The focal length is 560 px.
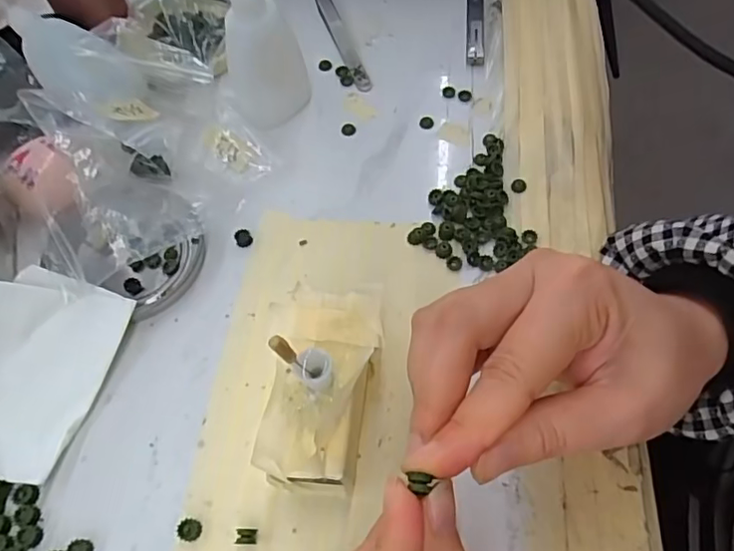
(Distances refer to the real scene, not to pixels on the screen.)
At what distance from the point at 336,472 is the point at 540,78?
0.851ft

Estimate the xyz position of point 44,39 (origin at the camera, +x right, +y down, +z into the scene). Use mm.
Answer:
(-184, -136, 349)

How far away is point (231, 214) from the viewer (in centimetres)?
31.3

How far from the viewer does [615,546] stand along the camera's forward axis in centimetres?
21.8

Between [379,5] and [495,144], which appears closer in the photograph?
[495,144]

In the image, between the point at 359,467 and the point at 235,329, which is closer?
the point at 359,467

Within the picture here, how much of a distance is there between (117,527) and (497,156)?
10.27 inches

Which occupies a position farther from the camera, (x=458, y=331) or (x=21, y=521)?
(x=21, y=521)

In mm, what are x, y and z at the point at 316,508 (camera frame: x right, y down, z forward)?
(-21, 99, 238)

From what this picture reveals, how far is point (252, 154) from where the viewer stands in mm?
331

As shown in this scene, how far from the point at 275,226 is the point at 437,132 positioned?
0.112 metres

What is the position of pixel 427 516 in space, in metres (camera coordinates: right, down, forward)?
(0.018, 0.070, 0.160)

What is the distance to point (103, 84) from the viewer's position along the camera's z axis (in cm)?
33.9

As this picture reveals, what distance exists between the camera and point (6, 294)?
0.274 m

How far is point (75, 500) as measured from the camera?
251mm

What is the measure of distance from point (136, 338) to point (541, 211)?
21.7cm

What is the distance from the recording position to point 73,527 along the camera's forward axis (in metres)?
0.245

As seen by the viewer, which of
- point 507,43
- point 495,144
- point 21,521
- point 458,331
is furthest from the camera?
point 507,43

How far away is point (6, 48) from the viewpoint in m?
0.350

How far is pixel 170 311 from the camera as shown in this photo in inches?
11.49

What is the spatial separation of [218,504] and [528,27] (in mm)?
332

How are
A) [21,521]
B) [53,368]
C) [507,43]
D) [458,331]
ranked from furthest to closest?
[507,43] > [53,368] > [21,521] > [458,331]

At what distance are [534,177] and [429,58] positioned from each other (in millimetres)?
116
